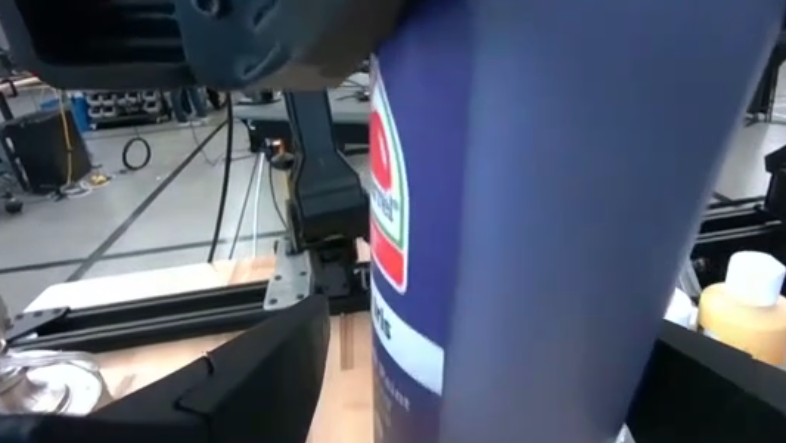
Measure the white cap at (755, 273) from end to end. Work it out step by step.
Physical size: about 3.1 cm
Opposite edges: (748, 305), (761, 253)
Size in the image = sqrt((761 - 748)^2 + (305 - 253)^2) = 54 px
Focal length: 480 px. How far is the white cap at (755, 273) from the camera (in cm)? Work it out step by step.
Distance = focal length * physical size / size in the image = 480 * 3.1 / 54 = 27.6 cm
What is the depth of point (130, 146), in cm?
448.2
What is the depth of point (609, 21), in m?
0.043
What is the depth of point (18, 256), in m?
2.704
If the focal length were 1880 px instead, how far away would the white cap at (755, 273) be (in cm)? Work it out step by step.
Distance = focal length * physical size / size in the image = 1880 * 3.1 / 54 = 107.9 cm
